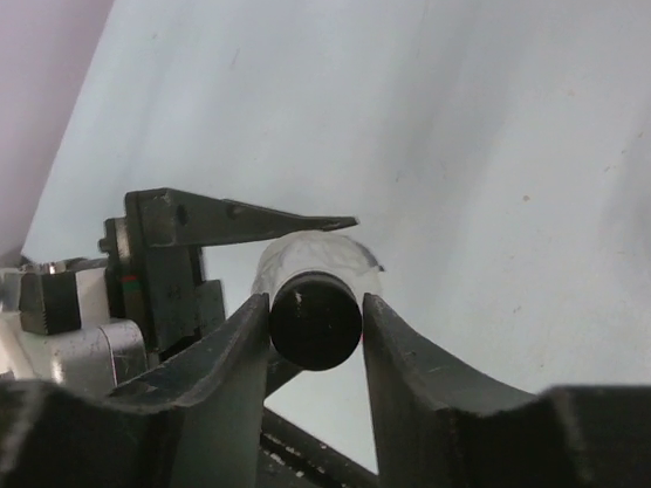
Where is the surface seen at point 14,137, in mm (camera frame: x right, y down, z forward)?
(-421, -144, 610)

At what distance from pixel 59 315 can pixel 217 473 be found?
0.07 metres

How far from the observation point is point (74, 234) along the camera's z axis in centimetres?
57.4

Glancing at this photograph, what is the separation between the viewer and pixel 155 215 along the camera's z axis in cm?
16.9

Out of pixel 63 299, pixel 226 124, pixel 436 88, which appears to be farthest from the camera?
pixel 226 124

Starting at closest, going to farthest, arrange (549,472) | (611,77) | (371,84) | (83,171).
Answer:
(549,472) → (611,77) → (371,84) → (83,171)

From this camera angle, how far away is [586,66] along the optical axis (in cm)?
35.1

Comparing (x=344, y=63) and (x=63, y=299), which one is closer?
(x=63, y=299)

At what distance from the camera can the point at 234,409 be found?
0.289 ft

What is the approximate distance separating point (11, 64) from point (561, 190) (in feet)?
2.15

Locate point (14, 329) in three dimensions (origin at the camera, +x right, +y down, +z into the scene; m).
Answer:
(-0.080, 0.022, 0.115)

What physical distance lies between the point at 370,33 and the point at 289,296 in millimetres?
377

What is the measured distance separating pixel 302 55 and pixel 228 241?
12.90 inches

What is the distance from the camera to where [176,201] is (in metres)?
0.17

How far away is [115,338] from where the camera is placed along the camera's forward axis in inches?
4.67

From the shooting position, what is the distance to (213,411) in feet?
0.23

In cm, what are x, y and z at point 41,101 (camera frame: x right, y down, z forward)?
(-39.2, -19.7, 62.4)

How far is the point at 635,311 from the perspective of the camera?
30.9cm

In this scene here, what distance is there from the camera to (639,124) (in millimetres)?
328

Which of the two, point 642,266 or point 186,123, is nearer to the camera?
point 642,266

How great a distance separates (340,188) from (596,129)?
0.21m

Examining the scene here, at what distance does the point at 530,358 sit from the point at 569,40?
9.73 inches

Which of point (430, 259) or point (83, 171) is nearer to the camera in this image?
point (430, 259)
